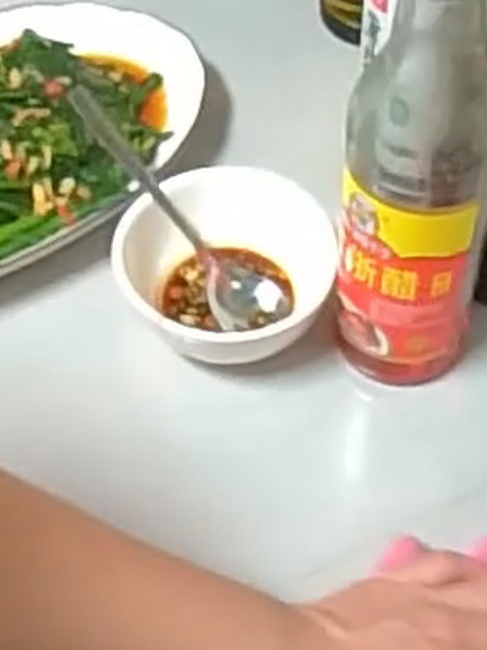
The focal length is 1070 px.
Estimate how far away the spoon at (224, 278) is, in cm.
56.9
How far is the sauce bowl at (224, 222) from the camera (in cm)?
56.8
